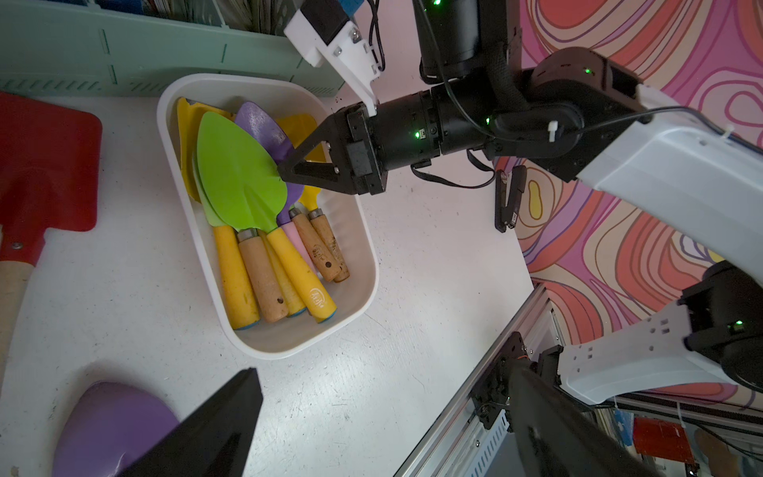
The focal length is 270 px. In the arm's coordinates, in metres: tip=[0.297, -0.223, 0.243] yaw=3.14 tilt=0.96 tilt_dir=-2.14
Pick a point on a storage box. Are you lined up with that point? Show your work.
Storage box: at (289, 351)
Going straight down, the gripper lands at: (261, 349)
Offset right in the image ≈ 0.023 m
Offset up in the image ≈ -0.003 m
Image right, in the arm's axes = (cos(yaw), sin(yaw)) = (cos(3.14), sin(3.14)) = (-1.000, 0.002)
Image up, in the arm's axes = (-sin(yaw), cos(yaw)) = (-0.002, -1.000)
Move = offset right × image right + offset up × image up = 0.023 × (-1.000, 0.002) + (-0.003) × (-0.002, -1.000) = (-0.023, 0.003) m
Target = tip + move = (0.297, -0.223) + (-0.023, 0.003) = (0.274, -0.220) m
Length of the move = √((-0.023)² + 0.003²) = 0.023 m
Lined up (within 0.02 m)? 0.023 ≥ 0.02, so no
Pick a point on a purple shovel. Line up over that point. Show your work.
Purple shovel: at (107, 425)
Going straight down, the gripper lands at: (261, 349)
Offset right in the image ≈ -0.088 m
Offset up in the image ≈ -0.048 m
Image right, in the arm's axes = (cos(yaw), sin(yaw)) = (cos(3.14), sin(3.14)) = (-1.000, 0.002)
Image up, in the arm's axes = (-sin(yaw), cos(yaw)) = (-0.002, -1.000)
Move = offset right × image right + offset up × image up = -0.088 × (-1.000, 0.002) + (-0.048) × (-0.002, -1.000) = (0.088, 0.048) m
Target = tip + move = (0.297, -0.223) + (0.088, 0.048) = (0.385, -0.175) m
Length of the move = √(0.088² + 0.048²) = 0.100 m
Lined up before moving (within 0.02 m)? 0.100 ≥ 0.02, so no
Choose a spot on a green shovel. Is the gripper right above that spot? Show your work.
Green shovel: at (239, 173)
Going straight down, the gripper lands at: (261, 349)
Offset right in the image ≈ -0.034 m
Offset up in the image ≈ 0.145 m
Image right, in the arm's axes = (cos(yaw), sin(yaw)) = (cos(3.14), sin(3.14)) = (-1.000, 0.002)
Image up, in the arm's axes = (-sin(yaw), cos(yaw)) = (-0.002, -1.000)
Move = offset right × image right + offset up × image up = -0.034 × (-1.000, 0.002) + 0.145 × (-0.002, -1.000) = (0.034, -0.145) m
Target = tip + move = (0.297, -0.223) + (0.034, -0.145) = (0.331, -0.368) m
Length of the move = √(0.034² + (-0.145)²) = 0.149 m
Lined up (within 0.02 m)? 0.149 ≥ 0.02, so no
